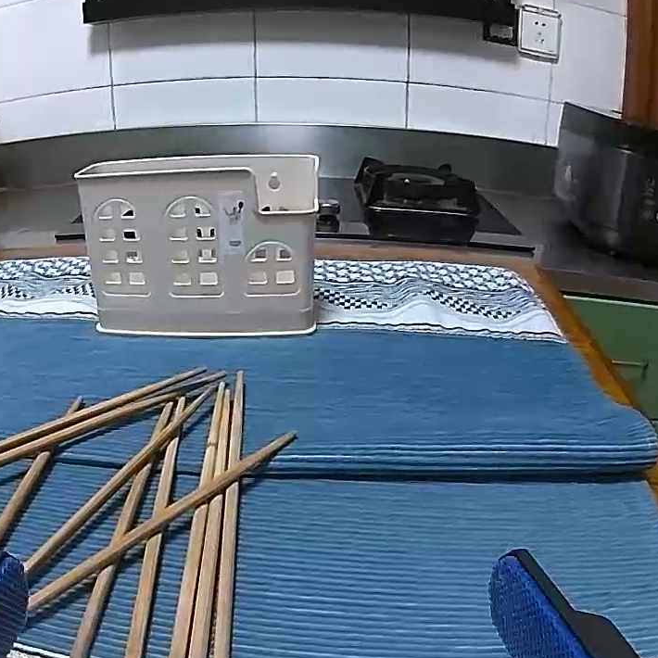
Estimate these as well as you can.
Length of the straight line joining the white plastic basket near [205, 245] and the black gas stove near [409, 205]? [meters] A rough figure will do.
0.60 m.
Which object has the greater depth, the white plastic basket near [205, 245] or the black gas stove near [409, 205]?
The black gas stove.
